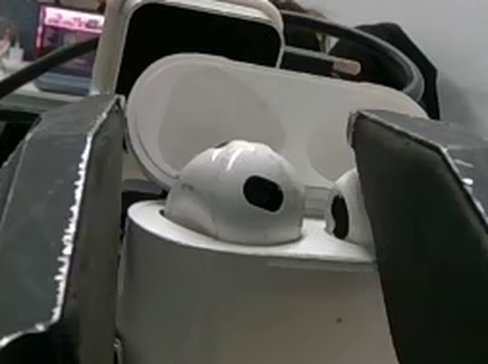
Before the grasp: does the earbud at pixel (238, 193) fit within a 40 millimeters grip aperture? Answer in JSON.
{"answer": true}
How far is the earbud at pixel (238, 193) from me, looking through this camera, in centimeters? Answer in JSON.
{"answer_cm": 10.9}
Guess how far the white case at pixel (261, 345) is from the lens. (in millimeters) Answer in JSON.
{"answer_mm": 101}
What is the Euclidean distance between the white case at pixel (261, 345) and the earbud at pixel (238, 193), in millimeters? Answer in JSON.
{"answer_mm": 21}
